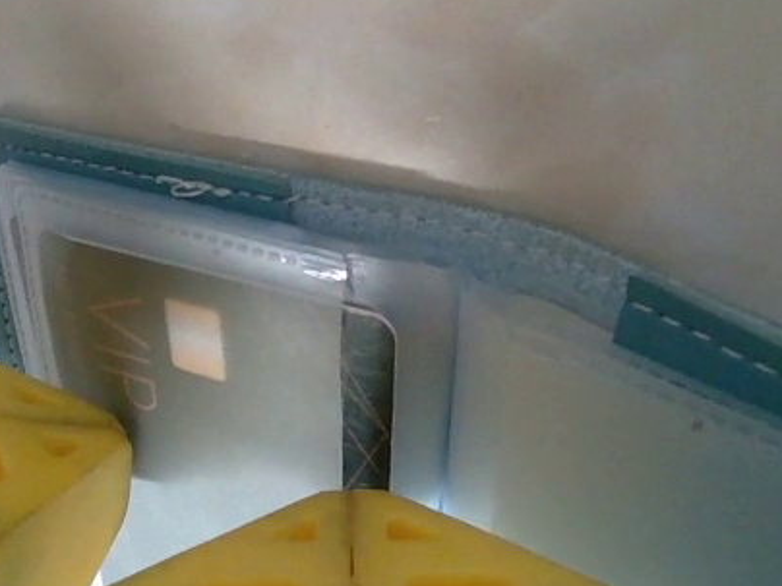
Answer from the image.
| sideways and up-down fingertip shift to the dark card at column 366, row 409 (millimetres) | right 1, then up 13 |
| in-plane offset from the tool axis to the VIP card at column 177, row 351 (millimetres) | left 24, then up 14 |
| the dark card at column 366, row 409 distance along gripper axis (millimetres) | 7 |
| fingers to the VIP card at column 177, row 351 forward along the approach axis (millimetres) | 18 |
